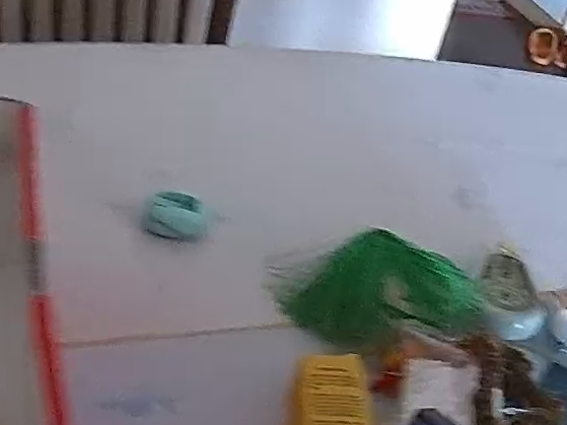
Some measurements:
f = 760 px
Say right or left: which way should the green tassel move to be centred horizontally in this photo?
left

With an aperture of 5 cm, is the gripper wide enough for the green tassel?
No

